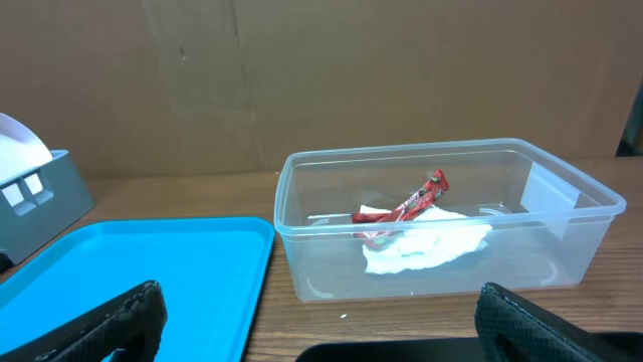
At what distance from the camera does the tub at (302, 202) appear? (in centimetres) 46.5
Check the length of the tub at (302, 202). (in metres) 0.298
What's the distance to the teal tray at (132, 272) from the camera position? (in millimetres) 397
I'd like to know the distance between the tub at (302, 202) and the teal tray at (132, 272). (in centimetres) 23.2
